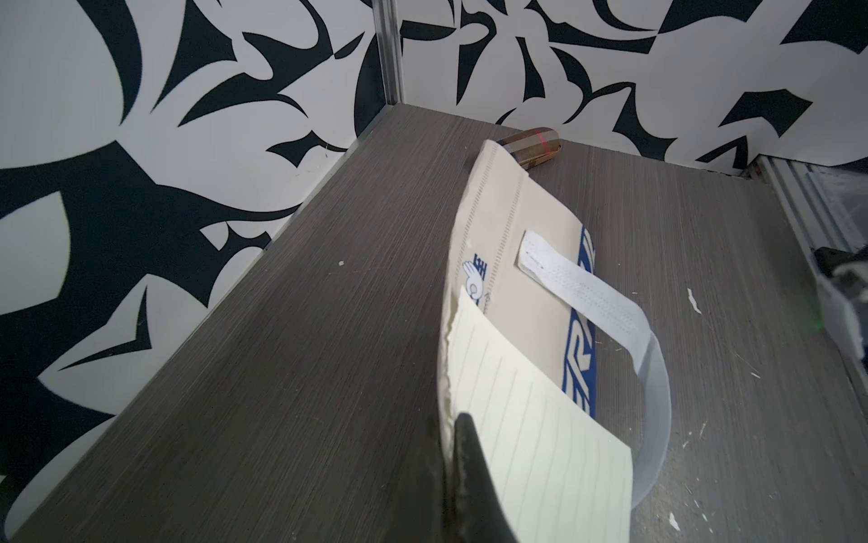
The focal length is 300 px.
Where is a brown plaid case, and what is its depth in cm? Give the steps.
Pixel: (533, 148)
Endpoints: (524, 130), (539, 164)
Size in pixels = sqrt((539 - 524)**2 + (164 - 130)**2) = 37 px
True size ~ 6.1 cm
Distance = focal length * true size / size in pixels = 300 * 6.1 / 37 = 49.5 cm
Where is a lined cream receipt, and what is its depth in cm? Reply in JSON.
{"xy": [540, 451], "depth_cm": 11.9}
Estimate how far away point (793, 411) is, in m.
0.31
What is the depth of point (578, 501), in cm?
11.9
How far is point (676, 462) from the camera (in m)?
0.28
